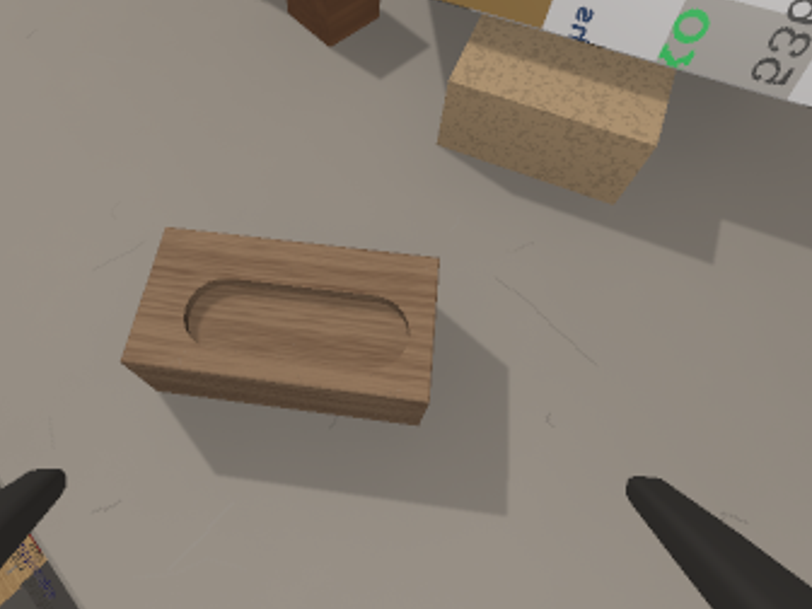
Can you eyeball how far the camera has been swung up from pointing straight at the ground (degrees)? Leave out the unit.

23

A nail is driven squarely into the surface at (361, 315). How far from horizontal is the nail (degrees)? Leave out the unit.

89

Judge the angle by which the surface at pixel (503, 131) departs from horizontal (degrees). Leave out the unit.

90

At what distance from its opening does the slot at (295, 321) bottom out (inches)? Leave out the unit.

0.2

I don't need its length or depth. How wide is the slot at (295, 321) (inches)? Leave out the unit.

0.8

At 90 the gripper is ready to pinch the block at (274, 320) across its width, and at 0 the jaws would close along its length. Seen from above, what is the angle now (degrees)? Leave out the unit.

7

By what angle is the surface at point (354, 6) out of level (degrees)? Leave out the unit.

90

